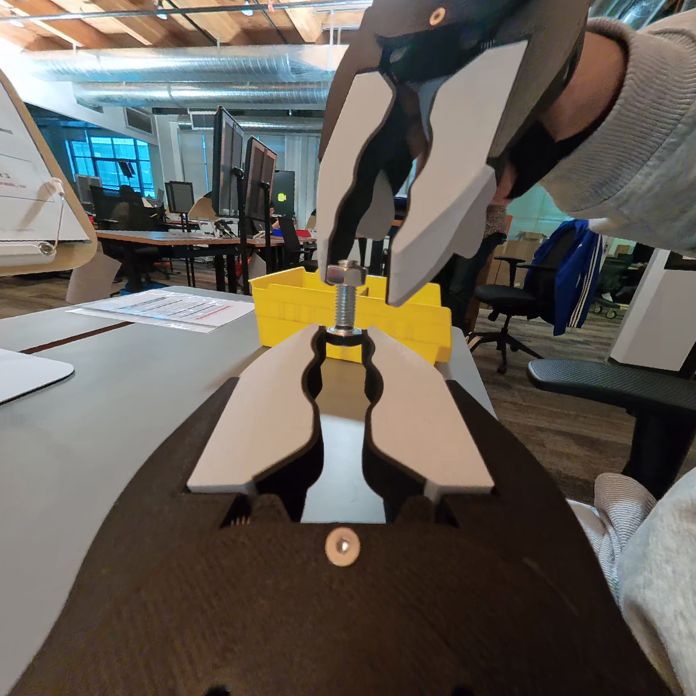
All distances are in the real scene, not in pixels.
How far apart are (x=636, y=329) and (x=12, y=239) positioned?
334.0cm

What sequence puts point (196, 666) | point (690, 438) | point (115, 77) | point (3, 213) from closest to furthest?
point (196, 666) → point (3, 213) → point (690, 438) → point (115, 77)

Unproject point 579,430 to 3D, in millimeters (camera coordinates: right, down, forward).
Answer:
(1311, 464, 1651)

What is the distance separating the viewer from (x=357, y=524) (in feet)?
0.175

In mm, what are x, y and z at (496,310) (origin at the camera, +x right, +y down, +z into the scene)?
(1227, -312, 2407)

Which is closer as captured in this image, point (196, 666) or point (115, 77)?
point (196, 666)

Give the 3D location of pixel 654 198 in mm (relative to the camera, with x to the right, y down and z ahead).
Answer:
(203, -99, 194)

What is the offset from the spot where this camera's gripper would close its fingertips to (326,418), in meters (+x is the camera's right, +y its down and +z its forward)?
(-0.021, 0.083, 0.161)

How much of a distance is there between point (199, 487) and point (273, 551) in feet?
0.081

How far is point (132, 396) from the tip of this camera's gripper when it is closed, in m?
0.287

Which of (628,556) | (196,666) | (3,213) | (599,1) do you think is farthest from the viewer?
(599,1)

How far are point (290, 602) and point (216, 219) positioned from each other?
310.5 cm

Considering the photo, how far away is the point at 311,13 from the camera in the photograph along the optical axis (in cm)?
359.7

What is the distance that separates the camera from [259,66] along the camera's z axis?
3985mm

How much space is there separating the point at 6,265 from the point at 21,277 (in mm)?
4982

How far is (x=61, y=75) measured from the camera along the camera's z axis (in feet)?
15.397

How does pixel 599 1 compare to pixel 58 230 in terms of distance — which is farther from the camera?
pixel 599 1

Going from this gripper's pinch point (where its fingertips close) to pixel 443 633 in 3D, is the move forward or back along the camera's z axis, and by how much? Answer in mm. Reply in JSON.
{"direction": "back", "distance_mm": 103}

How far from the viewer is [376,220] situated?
0.530 ft

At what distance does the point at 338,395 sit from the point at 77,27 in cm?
723.7

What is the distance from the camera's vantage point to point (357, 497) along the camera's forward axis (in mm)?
218

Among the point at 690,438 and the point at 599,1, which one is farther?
the point at 599,1

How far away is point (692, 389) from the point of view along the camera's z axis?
14.03 inches

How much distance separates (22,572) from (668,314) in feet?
11.025

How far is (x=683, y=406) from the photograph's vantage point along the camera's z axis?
12.66 inches

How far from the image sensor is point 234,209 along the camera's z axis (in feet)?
3.787

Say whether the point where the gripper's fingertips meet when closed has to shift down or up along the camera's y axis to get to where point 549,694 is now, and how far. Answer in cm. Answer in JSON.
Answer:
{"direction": "down", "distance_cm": 5.3}
